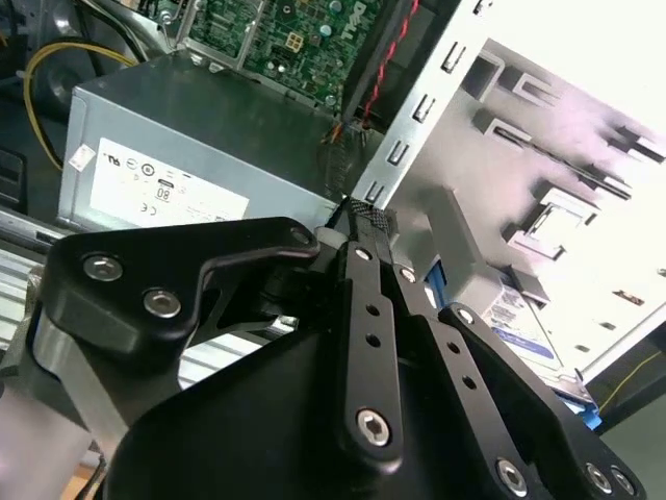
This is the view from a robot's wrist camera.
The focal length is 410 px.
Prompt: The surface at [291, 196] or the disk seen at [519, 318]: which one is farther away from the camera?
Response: disk seen at [519, 318]

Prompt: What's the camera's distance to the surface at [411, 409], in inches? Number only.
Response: 3.3

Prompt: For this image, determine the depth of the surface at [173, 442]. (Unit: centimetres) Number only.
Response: 5.7

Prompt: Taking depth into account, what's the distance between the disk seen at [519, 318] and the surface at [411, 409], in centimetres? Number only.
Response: 29.7

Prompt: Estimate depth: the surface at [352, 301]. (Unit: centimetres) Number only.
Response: 9.6

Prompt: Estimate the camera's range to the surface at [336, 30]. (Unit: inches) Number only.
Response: 11.7

